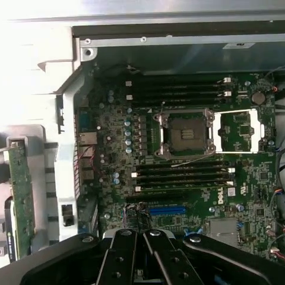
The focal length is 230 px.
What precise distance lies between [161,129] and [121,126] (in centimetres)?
6.0

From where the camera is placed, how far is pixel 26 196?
12.66 inches

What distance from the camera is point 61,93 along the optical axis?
216mm

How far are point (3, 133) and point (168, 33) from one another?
0.971 ft

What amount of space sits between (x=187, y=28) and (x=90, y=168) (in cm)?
22.4

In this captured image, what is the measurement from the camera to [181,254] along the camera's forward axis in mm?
89

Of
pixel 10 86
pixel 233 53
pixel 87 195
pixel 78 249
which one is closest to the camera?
pixel 78 249

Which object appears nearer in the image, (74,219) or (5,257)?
(74,219)

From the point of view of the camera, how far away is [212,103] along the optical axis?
369 mm

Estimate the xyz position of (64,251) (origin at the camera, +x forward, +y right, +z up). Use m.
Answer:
(0.088, -0.030, -0.043)

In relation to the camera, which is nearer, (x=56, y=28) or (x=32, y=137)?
(x=56, y=28)

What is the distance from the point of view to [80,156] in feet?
1.063

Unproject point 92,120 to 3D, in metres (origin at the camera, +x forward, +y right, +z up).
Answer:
(0.352, -0.077, 0.034)

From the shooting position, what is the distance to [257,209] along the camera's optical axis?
1.257ft

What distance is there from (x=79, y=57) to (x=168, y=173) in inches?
8.80

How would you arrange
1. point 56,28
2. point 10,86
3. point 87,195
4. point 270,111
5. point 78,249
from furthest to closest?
1. point 270,111
2. point 10,86
3. point 87,195
4. point 56,28
5. point 78,249

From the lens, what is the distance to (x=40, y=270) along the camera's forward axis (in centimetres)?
7.6

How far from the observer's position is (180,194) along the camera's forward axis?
0.368m

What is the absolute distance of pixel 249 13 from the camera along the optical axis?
0.387 meters

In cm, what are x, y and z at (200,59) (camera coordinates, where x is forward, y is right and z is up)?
(30.0, 7.2, 10.5)

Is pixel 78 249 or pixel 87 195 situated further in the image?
pixel 87 195

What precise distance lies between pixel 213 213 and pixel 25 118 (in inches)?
13.21

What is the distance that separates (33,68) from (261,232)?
1.478 feet
